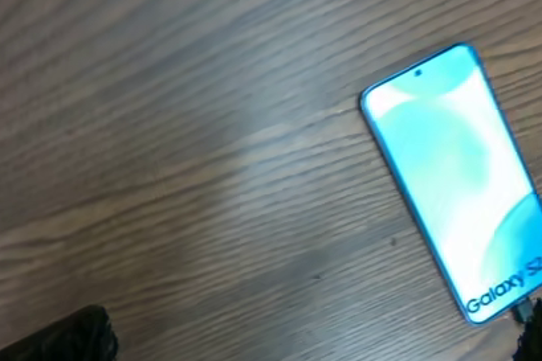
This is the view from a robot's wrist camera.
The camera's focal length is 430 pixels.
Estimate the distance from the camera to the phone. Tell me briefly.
Roughly 24.2 cm.
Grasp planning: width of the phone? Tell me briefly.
Approximately 7.5 cm.
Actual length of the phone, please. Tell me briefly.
Around 15.5 cm long.
